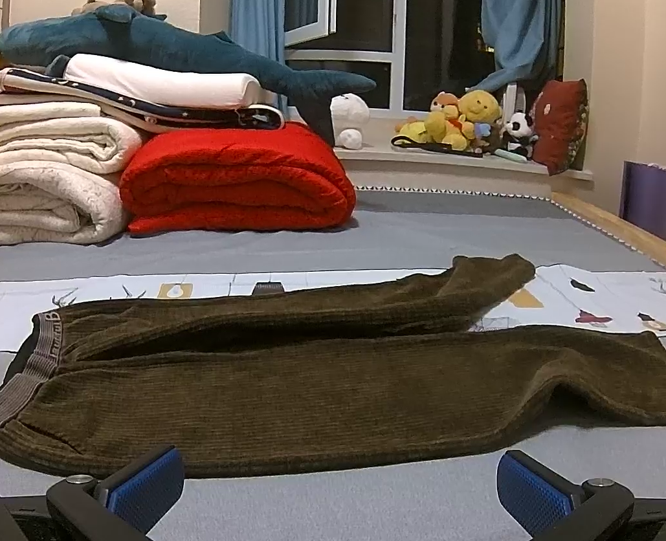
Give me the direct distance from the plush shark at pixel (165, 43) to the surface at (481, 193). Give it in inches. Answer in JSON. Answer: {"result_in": 48.0}
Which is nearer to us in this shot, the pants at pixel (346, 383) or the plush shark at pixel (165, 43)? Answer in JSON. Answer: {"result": "pants"}
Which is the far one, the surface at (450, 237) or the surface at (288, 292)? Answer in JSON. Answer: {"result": "surface at (450, 237)"}
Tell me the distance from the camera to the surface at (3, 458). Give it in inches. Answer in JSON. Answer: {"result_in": 15.5}
